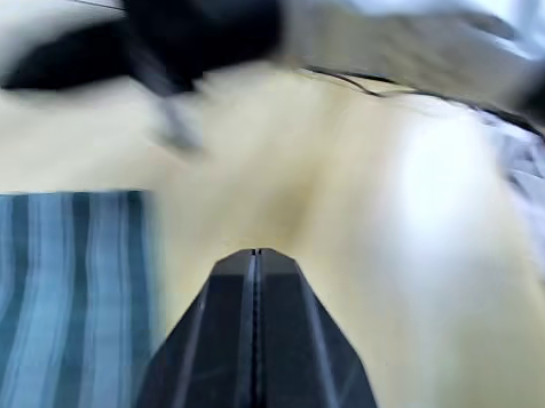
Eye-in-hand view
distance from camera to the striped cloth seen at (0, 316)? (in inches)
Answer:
6.7 in
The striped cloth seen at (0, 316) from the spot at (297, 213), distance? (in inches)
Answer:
8.0 in
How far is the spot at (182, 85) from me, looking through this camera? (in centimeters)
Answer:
17.8 cm
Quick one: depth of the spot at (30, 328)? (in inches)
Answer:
6.6 in
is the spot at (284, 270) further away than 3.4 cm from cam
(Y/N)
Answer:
Y
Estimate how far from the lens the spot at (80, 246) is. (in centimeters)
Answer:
21.1 cm
